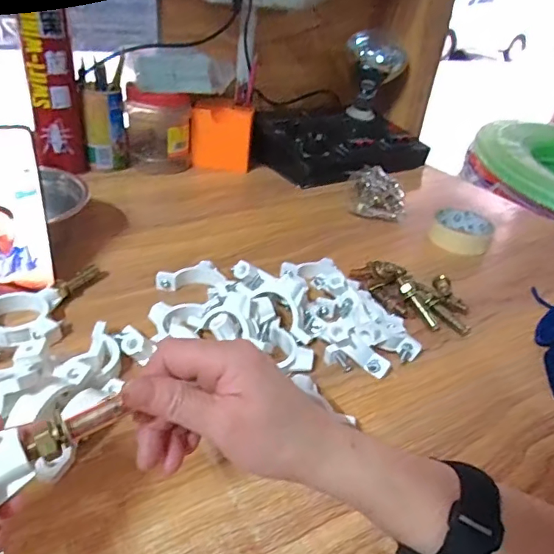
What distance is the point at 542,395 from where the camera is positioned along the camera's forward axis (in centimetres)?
43.2

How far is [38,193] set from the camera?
455mm

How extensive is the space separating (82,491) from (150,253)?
310 mm

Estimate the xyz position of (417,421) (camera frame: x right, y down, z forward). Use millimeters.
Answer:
(114, 117, 387)

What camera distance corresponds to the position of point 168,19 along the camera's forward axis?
2.461ft

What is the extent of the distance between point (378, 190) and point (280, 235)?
180 millimetres

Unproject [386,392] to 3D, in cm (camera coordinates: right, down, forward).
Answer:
(9.4, 9.9, 41.1)

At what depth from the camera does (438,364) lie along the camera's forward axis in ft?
1.469

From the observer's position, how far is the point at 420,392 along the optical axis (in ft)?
1.362

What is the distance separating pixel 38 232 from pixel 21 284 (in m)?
0.053

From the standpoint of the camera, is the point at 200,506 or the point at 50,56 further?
the point at 50,56

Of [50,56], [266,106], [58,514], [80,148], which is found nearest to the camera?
[58,514]

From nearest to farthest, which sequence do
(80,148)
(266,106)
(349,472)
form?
(349,472), (80,148), (266,106)

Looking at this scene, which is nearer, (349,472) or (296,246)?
(349,472)

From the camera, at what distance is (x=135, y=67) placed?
688mm

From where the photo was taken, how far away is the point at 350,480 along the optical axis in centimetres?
23.7

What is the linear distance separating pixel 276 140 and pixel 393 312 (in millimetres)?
435

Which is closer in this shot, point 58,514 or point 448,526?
point 448,526

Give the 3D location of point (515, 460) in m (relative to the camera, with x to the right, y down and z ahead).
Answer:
(0.183, 0.141, 0.367)

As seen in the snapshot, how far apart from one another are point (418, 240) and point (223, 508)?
46.5 cm

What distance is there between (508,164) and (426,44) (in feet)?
0.914

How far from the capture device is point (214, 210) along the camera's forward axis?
0.695m

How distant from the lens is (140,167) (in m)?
0.771
